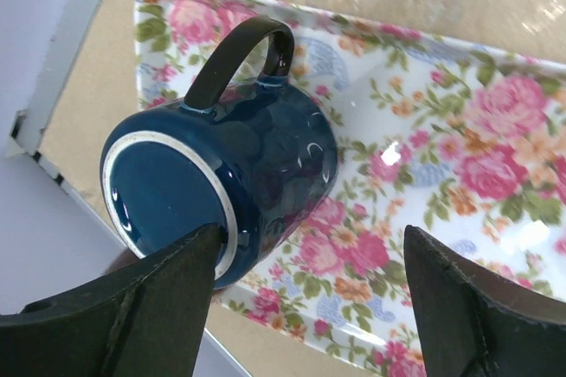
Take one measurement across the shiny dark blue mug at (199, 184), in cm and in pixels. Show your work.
Real size ≈ 11.0 cm
Endpoints: (126, 245), (306, 96)
Size in pixels = √((306 − 126)² + (245 − 96)²) = 234 px
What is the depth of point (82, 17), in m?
0.27
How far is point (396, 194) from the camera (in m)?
0.21
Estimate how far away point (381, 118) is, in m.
0.20
